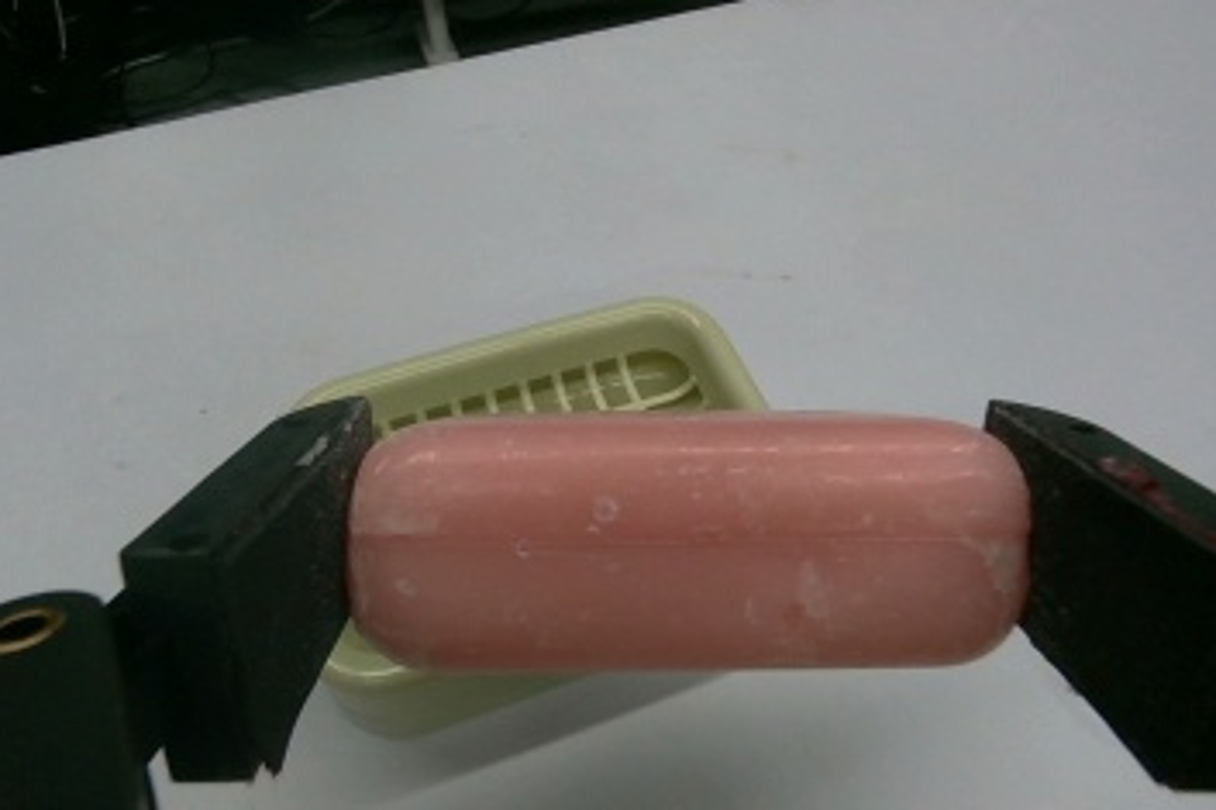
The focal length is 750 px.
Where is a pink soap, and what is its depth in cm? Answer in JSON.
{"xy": [601, 542], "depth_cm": 7.8}
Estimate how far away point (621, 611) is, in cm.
7.9
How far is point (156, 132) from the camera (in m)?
0.312
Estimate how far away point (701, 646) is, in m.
0.080
